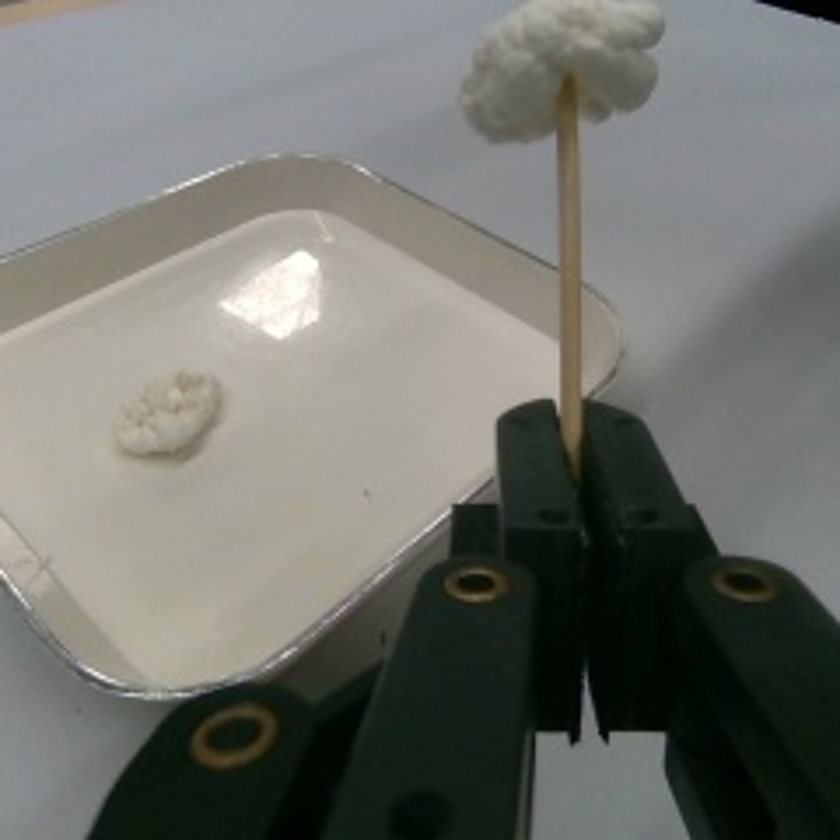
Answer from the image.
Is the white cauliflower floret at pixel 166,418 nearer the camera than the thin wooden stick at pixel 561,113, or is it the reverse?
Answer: The thin wooden stick, I think.
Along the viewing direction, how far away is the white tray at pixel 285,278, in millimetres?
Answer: Somewhere near 234 millimetres.
